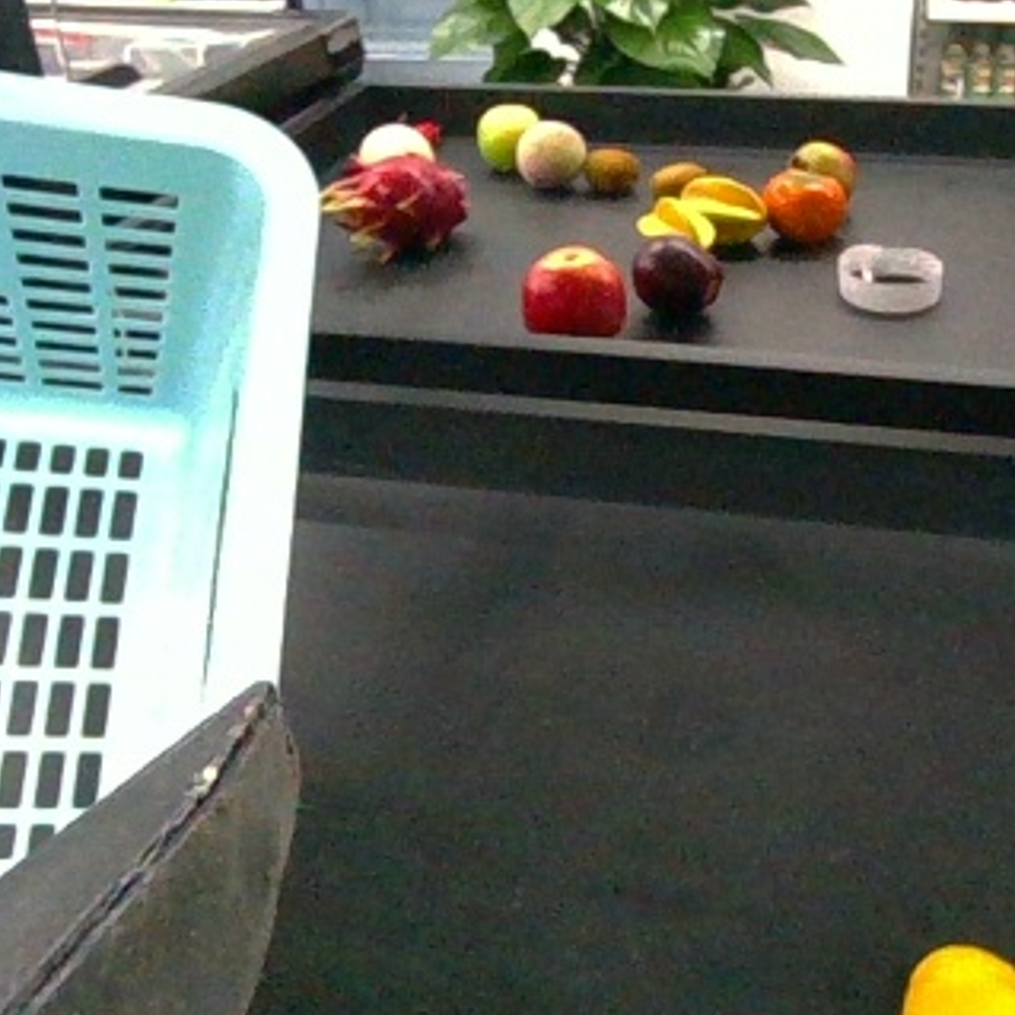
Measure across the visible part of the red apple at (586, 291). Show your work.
Physical size ≈ 8.7 cm
Opposite edges: (523, 291), (625, 291)
Size in pixels = 625 - 523 = 102 px
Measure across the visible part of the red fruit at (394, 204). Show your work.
Physical size ≈ 8.3 cm
Opposite edges: (387, 164), (403, 248)
Size in pixels = sqrt((403 - 387)^2 + (248 - 164)^2) = 86 px
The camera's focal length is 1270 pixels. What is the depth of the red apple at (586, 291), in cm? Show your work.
Distance = focal length * physical size / size in pixels = 1270 * 8.7 / 102 = 108.3 cm
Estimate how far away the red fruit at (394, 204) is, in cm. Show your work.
Distance = focal length * physical size / size in pixels = 1270 * 8.3 / 86 = 122.6 cm
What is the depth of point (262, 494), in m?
0.34
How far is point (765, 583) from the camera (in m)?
0.82
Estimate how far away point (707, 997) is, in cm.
56.8
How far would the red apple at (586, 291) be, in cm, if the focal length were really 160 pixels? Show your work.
Distance = focal length * physical size / size in pixels = 160 * 8.7 / 102 = 13.6 cm
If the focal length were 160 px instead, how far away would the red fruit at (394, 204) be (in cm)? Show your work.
Distance = focal length * physical size / size in pixels = 160 * 8.3 / 86 = 15.4 cm
